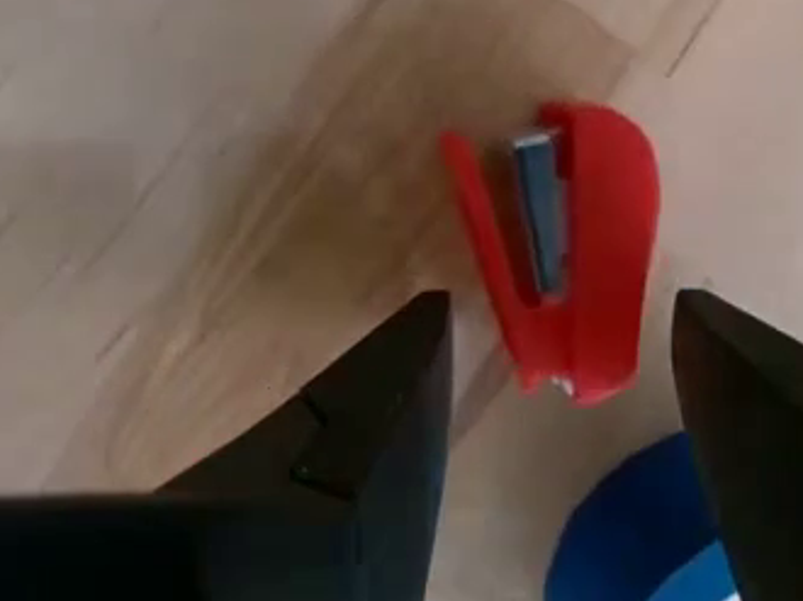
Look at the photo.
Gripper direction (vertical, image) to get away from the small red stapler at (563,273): down.
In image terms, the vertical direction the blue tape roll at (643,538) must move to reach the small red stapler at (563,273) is up.
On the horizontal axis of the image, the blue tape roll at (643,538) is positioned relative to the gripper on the right.
